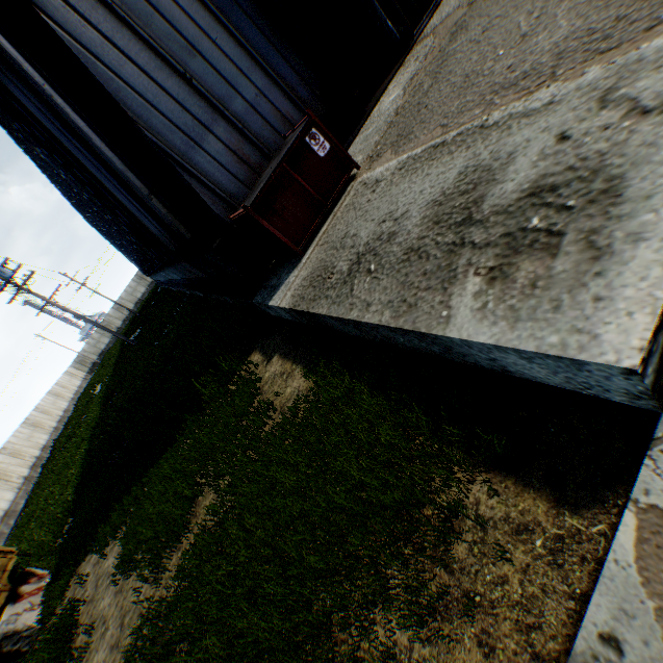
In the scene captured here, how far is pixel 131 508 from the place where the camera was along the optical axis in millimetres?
7326

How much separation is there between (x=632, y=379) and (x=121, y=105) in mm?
7366

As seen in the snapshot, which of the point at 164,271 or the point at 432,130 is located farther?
the point at 164,271

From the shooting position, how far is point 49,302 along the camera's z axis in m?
20.2

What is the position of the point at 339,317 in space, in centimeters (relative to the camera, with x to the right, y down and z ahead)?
(9, -15, 371)

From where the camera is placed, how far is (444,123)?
4279 millimetres

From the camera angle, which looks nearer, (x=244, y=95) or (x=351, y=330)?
(x=351, y=330)

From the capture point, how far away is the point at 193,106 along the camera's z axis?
5968 millimetres

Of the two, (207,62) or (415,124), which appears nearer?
(415,124)

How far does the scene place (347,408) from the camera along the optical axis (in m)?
3.74

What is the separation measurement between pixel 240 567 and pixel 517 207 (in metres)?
4.30

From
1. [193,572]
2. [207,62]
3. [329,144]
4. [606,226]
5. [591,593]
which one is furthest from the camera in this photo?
[207,62]

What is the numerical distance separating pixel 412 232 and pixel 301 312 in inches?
76.9

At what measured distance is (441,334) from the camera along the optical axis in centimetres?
243

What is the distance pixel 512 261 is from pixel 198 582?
485cm

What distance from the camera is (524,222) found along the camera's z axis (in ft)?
7.91

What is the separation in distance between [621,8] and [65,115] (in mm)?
7580

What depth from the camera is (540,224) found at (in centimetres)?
229

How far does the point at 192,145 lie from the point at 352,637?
23.5ft

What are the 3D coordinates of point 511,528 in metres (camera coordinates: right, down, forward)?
(1.13, 1.24, 2.09)

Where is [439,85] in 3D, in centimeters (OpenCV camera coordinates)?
(167, -378, 512)

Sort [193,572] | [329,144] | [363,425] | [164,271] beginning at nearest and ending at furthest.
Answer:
[363,425]
[193,572]
[329,144]
[164,271]

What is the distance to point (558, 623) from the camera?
1.73m
